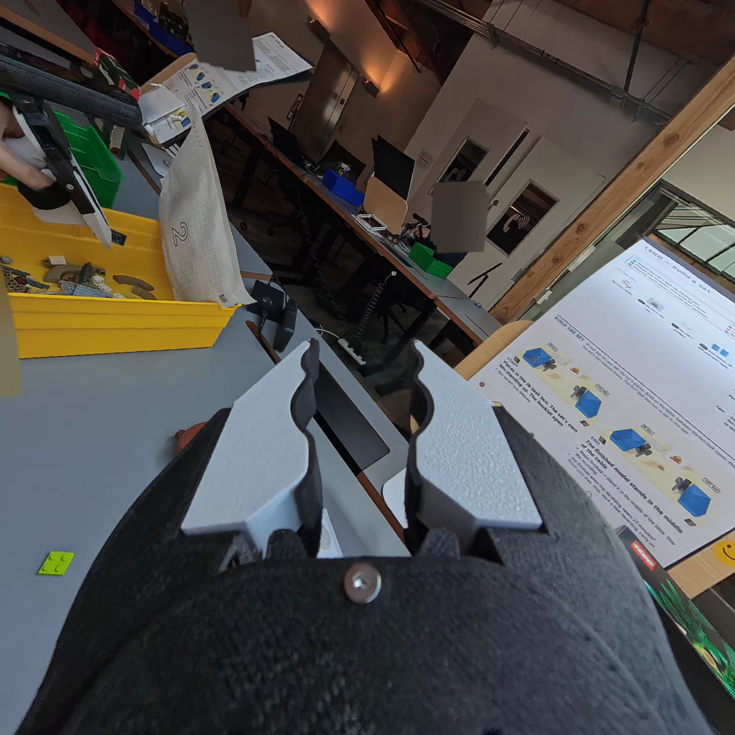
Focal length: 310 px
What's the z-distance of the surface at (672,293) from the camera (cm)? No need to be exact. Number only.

40

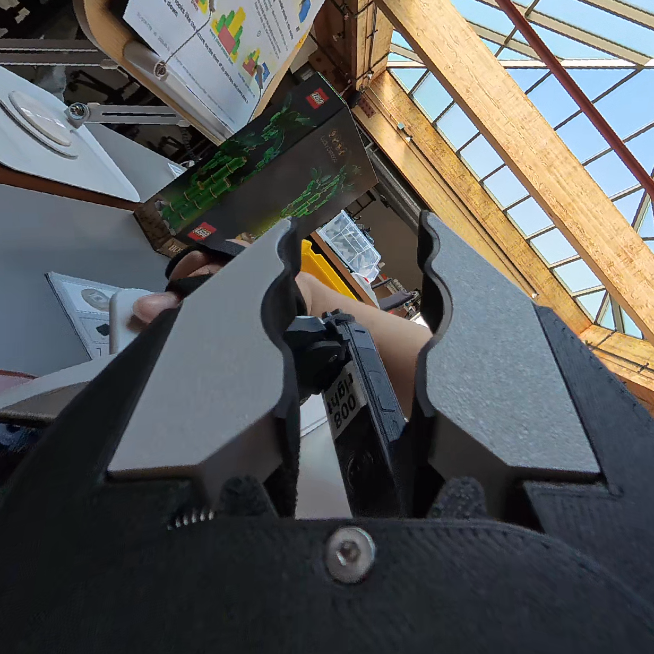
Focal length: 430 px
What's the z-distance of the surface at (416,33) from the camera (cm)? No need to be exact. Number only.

411

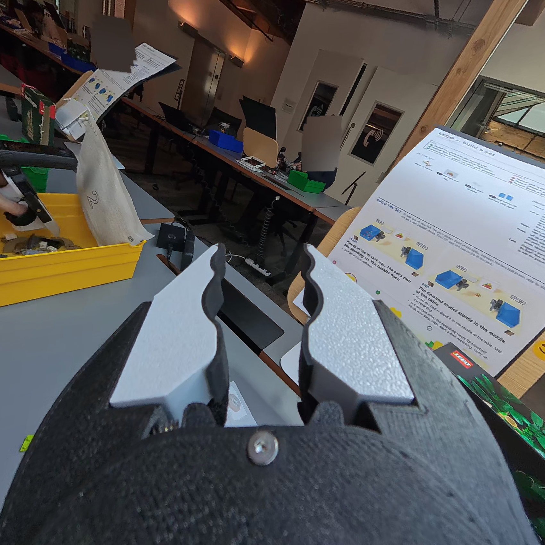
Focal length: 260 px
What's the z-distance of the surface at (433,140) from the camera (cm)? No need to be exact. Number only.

46

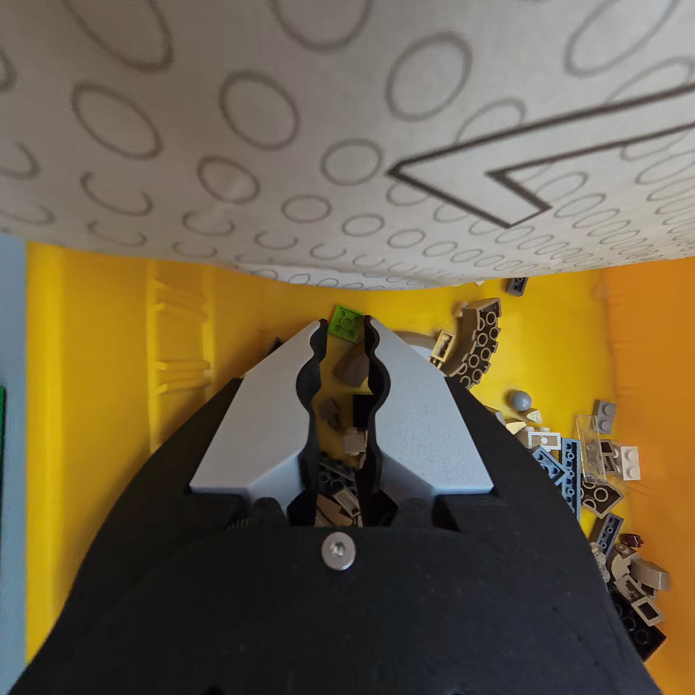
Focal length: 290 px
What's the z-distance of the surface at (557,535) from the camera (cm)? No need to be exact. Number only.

6

